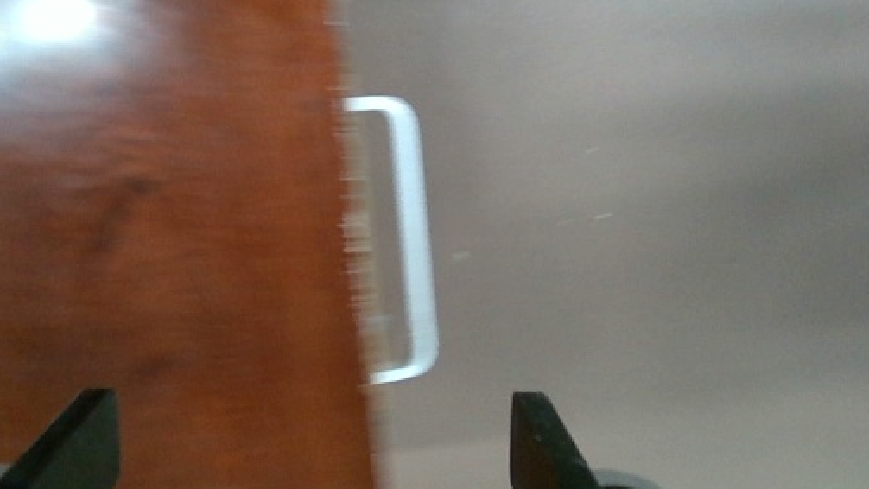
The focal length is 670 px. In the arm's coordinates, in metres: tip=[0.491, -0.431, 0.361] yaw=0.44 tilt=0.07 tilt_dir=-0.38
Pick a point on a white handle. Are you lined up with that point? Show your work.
White handle: at (398, 114)
Spot straight below the gripper: (319, 261)
Offset right in the picture ≈ 0.063 m
Offset up in the picture ≈ 0.058 m
Picture right, in the arm's axes = (cos(yaw), sin(yaw)) = (cos(0.44), sin(0.44)) = (0.905, 0.426)
Picture up, in the arm's axes = (-sin(yaw), cos(yaw)) = (-0.426, 0.905)
Move = offset right · picture right + offset up · picture up = 0.063 · (0.905, 0.426) + 0.058 · (-0.426, 0.905) = (0.032, 0.079) m
New position = tip + move = (0.491, -0.431) + (0.032, 0.079) = (0.523, -0.352) m
Distance to move = √(0.032² + 0.079²) = 0.085 m
Lined up (within 0.02 m)? 0.085 ≥ 0.02, so no
